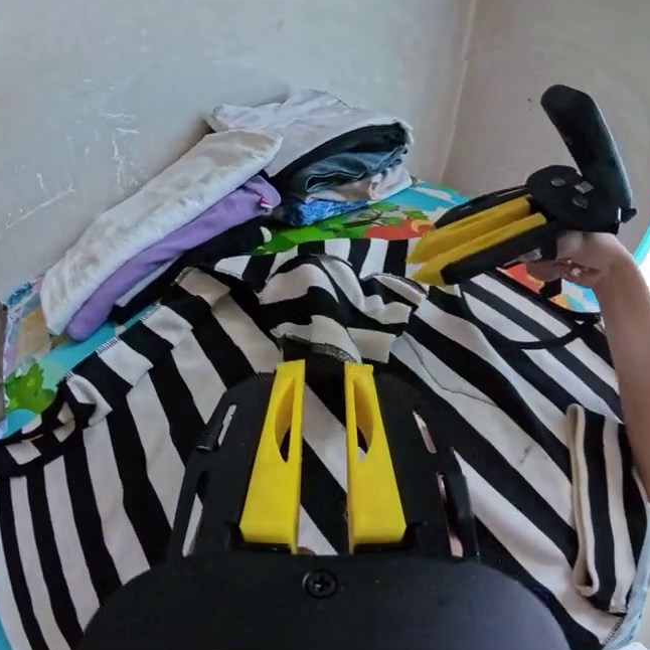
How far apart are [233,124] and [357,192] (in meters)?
0.388

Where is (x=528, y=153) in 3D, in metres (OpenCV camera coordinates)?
(1.278, -1.145, 1.351)

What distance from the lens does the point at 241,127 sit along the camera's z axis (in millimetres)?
627

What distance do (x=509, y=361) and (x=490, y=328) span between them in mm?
68

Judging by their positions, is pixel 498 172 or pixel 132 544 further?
pixel 498 172

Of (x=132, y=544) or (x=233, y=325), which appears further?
(x=233, y=325)

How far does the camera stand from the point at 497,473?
248 mm

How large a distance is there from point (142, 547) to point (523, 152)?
232.2cm

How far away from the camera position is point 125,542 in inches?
7.86

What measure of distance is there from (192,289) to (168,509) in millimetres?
344

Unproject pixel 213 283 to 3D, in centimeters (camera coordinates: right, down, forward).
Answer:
(-19.0, -7.4, 46.3)

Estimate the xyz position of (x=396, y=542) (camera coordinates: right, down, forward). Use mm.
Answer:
(17, 52, 53)

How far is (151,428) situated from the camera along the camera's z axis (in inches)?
11.91

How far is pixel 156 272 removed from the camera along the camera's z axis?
46.6 cm

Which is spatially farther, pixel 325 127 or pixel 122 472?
pixel 325 127

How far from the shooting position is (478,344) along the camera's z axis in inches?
14.50

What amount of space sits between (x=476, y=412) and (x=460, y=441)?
49 millimetres

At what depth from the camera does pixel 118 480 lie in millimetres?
251

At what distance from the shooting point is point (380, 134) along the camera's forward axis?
0.628 m

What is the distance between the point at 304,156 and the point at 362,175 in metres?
0.156

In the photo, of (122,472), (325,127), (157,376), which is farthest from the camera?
(325,127)

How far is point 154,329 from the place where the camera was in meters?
0.404

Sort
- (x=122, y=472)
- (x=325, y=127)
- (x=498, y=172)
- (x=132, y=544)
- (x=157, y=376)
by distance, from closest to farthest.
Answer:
1. (x=132, y=544)
2. (x=122, y=472)
3. (x=157, y=376)
4. (x=325, y=127)
5. (x=498, y=172)
